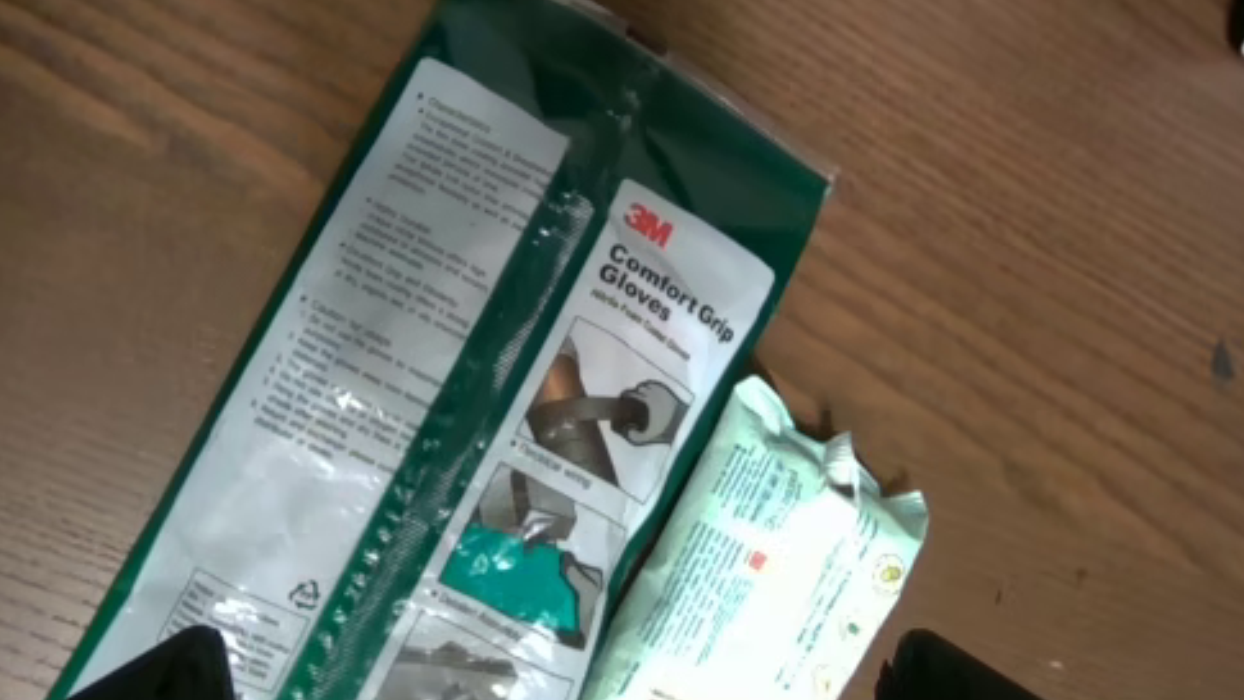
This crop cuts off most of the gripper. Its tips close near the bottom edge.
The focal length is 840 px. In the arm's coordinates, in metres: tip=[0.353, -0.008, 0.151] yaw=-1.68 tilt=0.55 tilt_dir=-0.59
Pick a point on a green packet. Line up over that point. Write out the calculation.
Green packet: pixel (403, 524)
Spot straight below the gripper: (404, 509)
Error right in the image ≈ -0.001 m
Error up in the image ≈ -0.004 m
Image right, in the arm's axes = (cos(yaw), sin(yaw)) = (cos(-1.68), sin(-1.68)) = (-0.109, -0.994)
Image up, in the arm's axes = (-sin(yaw), cos(yaw)) = (0.994, -0.109)
Move = error right · image right + error up · image up = -0.001 · (-0.109, -0.994) + (-0.004) · (0.994, -0.109) = (-0.004, 0.001) m
Goal = tip + move = (0.353, -0.008) + (-0.004, 0.001) = (0.349, -0.007) m
Distance to move = √((-0.004)² + 0.001²) = 0.004 m
Already lined up (within 0.02 m)? 0.004 < 0.02, so yes
